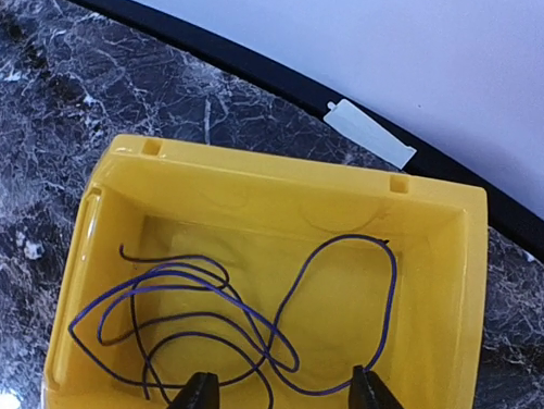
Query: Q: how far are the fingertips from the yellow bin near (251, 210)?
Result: That's about 8.3 centimeters.
